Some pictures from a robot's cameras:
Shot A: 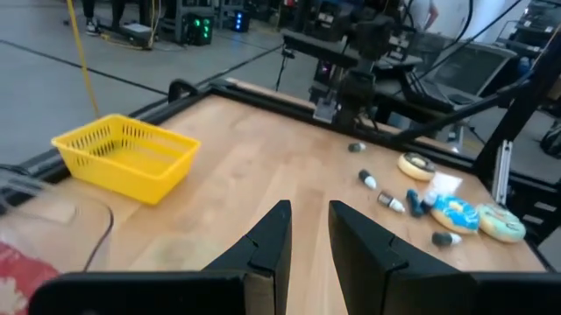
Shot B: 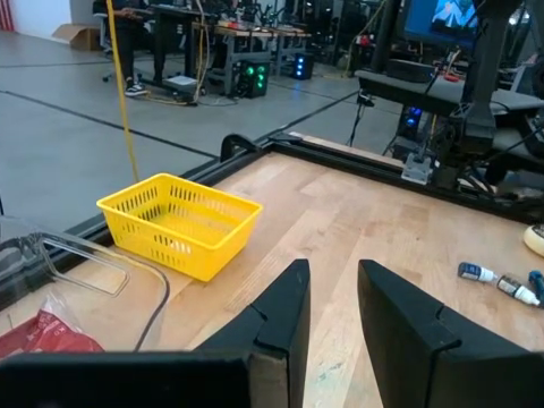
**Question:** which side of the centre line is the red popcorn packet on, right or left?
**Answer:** left

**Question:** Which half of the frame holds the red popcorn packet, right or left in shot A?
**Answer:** left

